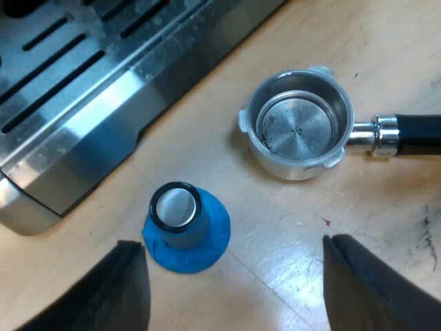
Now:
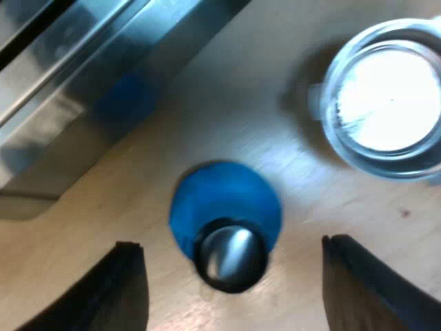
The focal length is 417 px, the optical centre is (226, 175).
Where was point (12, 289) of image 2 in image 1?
[12, 311]
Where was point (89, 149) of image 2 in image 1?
[79, 178]
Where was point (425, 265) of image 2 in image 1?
hidden
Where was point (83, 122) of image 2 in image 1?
[75, 149]
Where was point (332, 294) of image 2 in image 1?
on the gripper
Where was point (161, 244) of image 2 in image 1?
hidden
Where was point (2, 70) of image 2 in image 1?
[27, 118]
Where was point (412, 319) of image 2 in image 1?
on the gripper
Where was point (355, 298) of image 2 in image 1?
on the gripper
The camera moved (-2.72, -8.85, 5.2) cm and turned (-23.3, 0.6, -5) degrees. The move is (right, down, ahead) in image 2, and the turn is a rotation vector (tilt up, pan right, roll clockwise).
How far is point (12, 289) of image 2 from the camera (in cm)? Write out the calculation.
Same point in image 1: (12, 311)
Lens distortion: small
Without the rotation = (12, 311) rotated by (23.3, -0.6, 5) degrees = (11, 119)
Shift in y = 119 − 289 = -170 px
Pixels from centre = 119 − 175 = -56 px
Depth = (focal length × move down − pixels from centre × move ahead) ÷ shift = (417 × (-8.85) − (-56) × 5.2) ÷ (-170) = (-3690.45 − (-291.2)) ÷ (-170) = -3399.25 ÷ (-170) = 20.0 cm
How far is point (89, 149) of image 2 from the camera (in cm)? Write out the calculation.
Same point in image 1: (79, 178)
Lens distortion: small
Without the rotation = (79, 178) rotated by (23.3, -0.6, 5) degrees = (68, -16)
Shift in y = -16 − 149 = -165 px
Pixels from centre = -16 − 175 = -191 px
Depth = (focal length × move down − pixels from centre × move ahead) ÷ shift = (417 × (-8.85) − (-191) × 5.2) ÷ (-165) = (-3690.45 − (-993.2)) ÷ (-165) = -2697.25 ÷ (-165) = 16.3 cm
